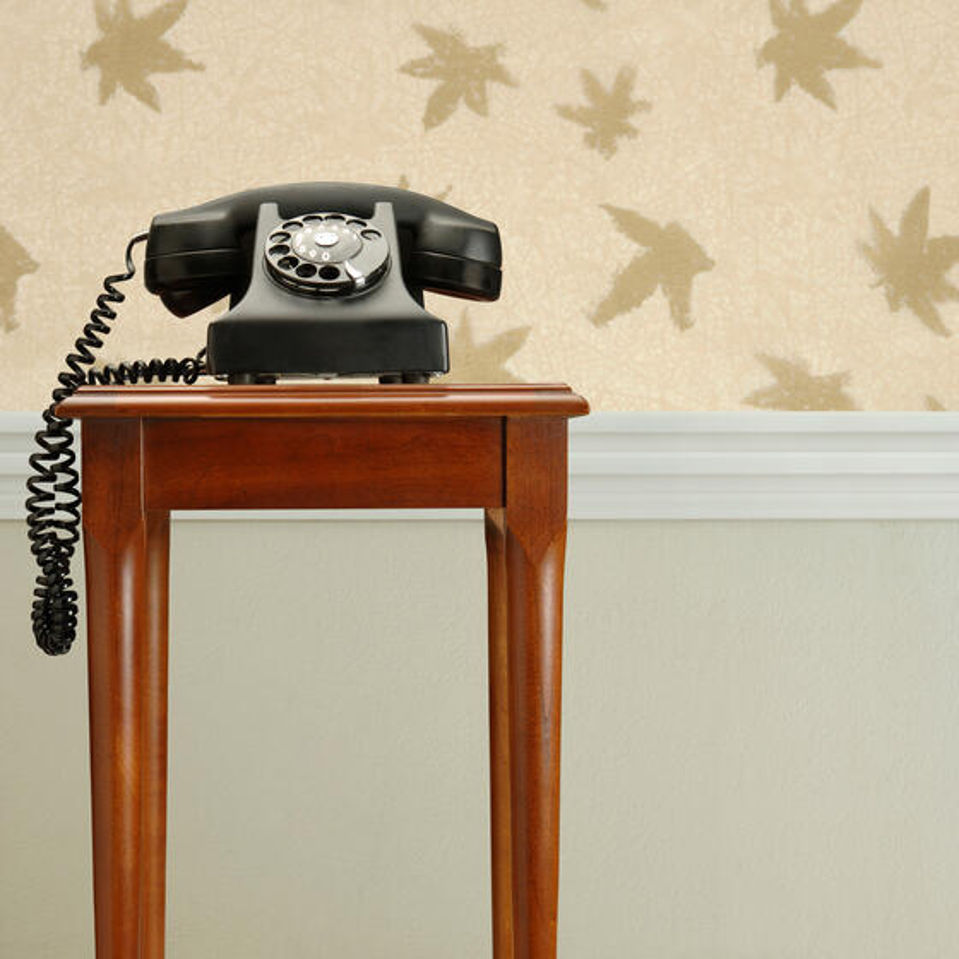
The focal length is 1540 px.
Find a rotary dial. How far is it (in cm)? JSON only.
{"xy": [327, 254], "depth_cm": 102.2}
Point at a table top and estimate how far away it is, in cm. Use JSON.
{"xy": [319, 401], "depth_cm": 92.7}
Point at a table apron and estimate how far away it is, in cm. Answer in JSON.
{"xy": [321, 461], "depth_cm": 94.5}
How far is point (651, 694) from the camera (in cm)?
142.4
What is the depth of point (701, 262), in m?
1.42
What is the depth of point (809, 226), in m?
1.42
